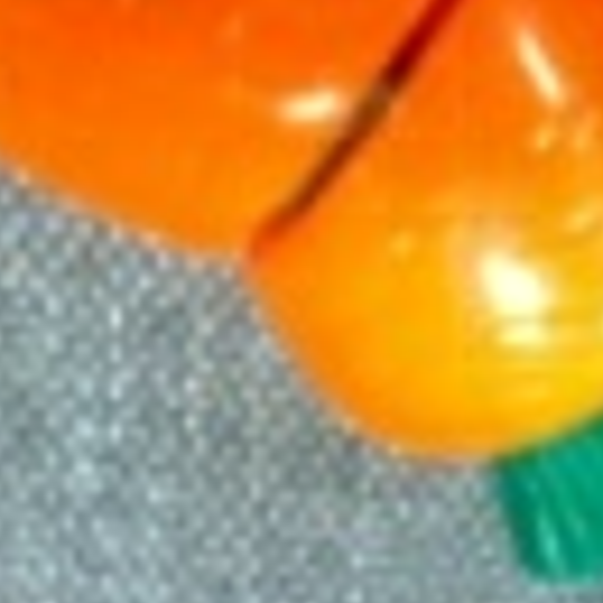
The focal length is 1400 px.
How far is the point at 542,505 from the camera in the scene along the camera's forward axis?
4.01 inches

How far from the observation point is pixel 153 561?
0.411 feet

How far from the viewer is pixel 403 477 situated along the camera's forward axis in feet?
0.41

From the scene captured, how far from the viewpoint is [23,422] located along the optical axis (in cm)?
12.2

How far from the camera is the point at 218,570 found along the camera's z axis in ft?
0.41

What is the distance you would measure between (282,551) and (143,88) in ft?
0.18

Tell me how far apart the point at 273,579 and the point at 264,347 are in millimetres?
22

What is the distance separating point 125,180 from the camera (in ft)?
0.29

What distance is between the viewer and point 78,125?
8.8 cm

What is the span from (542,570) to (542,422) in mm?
15

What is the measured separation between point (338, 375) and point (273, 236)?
1.1cm

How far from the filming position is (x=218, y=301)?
0.398ft

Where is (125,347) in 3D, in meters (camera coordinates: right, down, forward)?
(-0.015, 0.004, 0.121)

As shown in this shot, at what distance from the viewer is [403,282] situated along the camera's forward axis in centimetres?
8.9

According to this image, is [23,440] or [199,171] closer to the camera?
[199,171]

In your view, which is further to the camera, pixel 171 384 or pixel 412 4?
pixel 171 384

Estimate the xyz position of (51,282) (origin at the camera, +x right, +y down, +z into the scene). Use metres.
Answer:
(-0.021, -0.001, 0.120)

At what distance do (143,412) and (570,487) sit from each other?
0.04 metres

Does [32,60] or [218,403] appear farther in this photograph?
[218,403]

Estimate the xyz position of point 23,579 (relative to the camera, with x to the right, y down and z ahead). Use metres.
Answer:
(-0.025, 0.025, 0.125)

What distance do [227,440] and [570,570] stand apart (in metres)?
0.04
